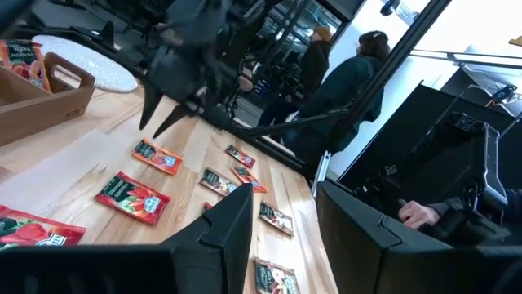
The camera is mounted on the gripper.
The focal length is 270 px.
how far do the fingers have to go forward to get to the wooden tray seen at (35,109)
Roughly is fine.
20 centimetres in the pointing direction.
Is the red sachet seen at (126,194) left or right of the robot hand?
Left!
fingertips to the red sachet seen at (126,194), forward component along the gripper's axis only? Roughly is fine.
Estimated 19 centimetres.
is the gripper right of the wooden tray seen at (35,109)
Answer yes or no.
Yes
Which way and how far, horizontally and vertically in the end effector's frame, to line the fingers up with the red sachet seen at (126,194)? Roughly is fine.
It's 18 centimetres left and 11 centimetres down in the gripper's frame.
